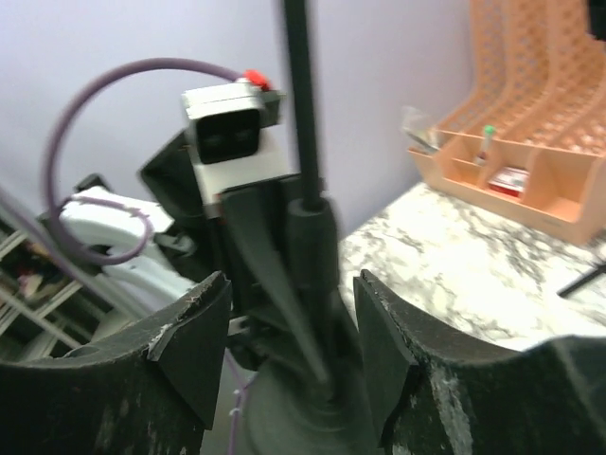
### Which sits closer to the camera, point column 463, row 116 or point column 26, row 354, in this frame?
point column 463, row 116

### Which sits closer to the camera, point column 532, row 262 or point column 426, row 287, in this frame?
point column 532, row 262

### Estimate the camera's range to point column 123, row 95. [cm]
62

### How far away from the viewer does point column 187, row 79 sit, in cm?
63

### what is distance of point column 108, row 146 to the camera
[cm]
64

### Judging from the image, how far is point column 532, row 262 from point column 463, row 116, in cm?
35

